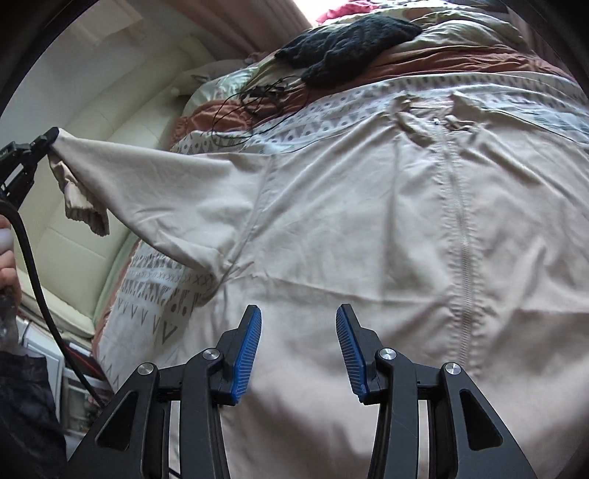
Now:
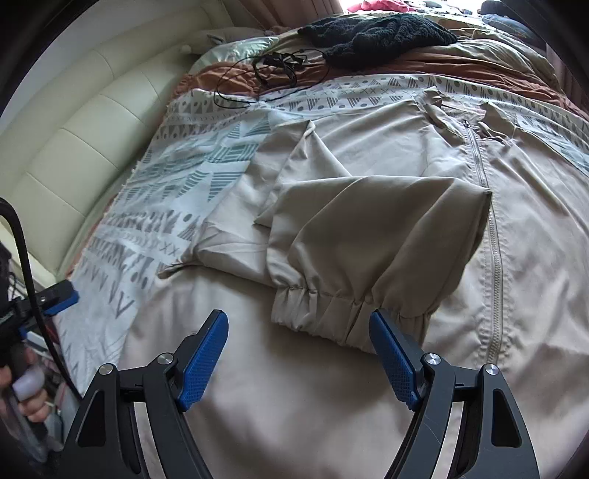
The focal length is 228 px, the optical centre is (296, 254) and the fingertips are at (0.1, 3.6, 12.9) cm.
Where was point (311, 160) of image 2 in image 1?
[305, 188]
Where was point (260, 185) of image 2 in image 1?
[268, 215]
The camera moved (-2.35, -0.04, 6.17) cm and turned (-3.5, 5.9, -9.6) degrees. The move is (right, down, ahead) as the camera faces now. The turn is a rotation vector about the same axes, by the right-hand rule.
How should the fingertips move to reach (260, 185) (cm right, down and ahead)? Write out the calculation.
In image 1: (268, 215)
Lens distortion: small
Corrected for the turn = (268, 215) rotated by (3.5, -5.9, 9.6) degrees = (252, 193)
Disparity in x = 252 − 260 = -8 px, too small to triangulate
Depth by eye ≈ 29.4 cm
Right of the camera ≈ -4.8 cm
Down from the camera ≈ -9.4 cm
From the fingertips = (right, down, depth) − fingertips = (-4.8, -9.4, 29.4) − (0.1, 3.6, 12.9) = (-4.9, -13.0, 16.5) cm
Between the fingers? no
